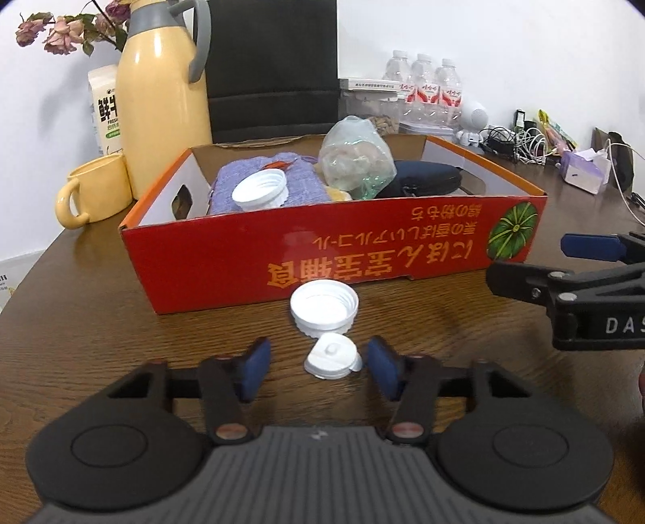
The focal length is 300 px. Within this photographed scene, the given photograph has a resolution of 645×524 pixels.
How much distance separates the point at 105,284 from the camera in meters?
0.223

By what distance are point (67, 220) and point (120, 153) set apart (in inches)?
5.37

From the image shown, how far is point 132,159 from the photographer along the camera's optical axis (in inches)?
13.27

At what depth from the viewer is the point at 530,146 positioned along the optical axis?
1.998 feet

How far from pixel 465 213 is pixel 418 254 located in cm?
4.5

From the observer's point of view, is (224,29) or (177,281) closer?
(177,281)

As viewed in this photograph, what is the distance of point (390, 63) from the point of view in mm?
534

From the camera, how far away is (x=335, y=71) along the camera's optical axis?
1.449 feet

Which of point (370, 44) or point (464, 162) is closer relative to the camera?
point (464, 162)

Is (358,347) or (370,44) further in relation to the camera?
(370,44)

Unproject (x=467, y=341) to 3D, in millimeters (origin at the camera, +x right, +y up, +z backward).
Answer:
(92, -46, -171)

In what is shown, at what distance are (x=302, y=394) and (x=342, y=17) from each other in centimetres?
67.8

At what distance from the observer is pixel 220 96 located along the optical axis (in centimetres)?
43.9

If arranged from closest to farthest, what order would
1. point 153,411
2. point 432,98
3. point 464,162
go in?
point 153,411, point 464,162, point 432,98

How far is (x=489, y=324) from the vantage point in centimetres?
18.2

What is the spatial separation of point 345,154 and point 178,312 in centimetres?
16.8

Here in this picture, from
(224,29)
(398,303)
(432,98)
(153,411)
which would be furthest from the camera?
(432,98)

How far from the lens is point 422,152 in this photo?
391 mm

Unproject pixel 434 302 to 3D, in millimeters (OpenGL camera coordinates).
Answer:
(80, -23, -201)

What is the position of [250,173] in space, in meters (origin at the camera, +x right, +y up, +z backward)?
(-0.066, 0.090, -0.267)

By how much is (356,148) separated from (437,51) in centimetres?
58.5

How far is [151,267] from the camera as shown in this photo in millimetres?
166

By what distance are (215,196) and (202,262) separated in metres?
0.101
